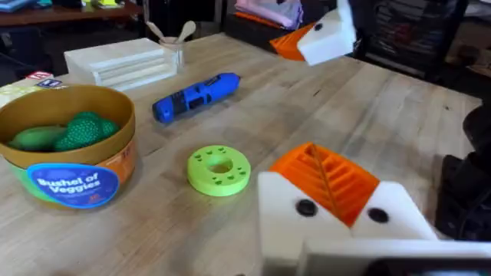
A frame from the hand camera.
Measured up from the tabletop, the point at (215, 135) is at 0 cm.
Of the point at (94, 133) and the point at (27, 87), the point at (27, 87) is lower.
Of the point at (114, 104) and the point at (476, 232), the point at (114, 104) is higher.
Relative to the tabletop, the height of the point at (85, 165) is 8 cm.
